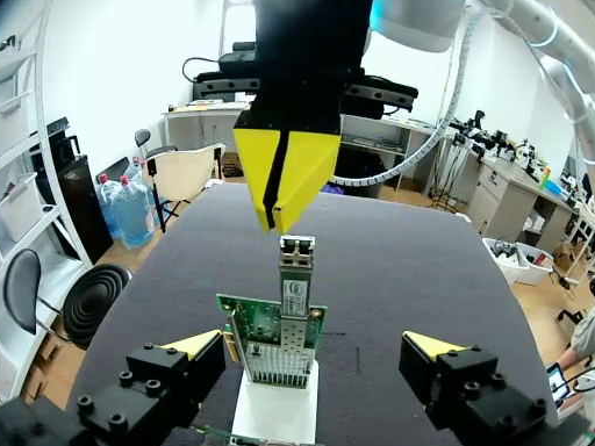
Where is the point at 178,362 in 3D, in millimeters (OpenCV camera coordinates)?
(-40, 44, 63)

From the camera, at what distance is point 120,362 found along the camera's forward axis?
0.203 meters

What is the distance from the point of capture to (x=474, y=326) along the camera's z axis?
10.79 inches

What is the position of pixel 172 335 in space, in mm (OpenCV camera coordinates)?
(-158, 135, 252)

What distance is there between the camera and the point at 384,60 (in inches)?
84.93

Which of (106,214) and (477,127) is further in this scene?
(477,127)

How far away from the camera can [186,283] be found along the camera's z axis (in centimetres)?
32.6

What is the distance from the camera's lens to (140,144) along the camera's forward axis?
1783mm

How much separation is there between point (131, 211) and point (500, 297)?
184.9 cm

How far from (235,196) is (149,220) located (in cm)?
133.8

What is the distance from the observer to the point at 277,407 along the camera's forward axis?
0.620 ft

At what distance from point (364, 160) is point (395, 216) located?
2.052 meters

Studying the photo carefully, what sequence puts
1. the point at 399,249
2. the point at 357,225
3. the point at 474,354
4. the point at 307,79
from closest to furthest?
the point at 474,354, the point at 307,79, the point at 399,249, the point at 357,225

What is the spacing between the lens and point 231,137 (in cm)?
285.0

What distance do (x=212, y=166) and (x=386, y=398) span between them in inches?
54.48

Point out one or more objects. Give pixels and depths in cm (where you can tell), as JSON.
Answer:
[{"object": "green circuit board", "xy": [278, 346], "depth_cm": 15.6}, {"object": "small silver optical module", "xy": [296, 256]}]

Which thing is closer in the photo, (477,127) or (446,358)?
(446,358)

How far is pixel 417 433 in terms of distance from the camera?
0.160 metres
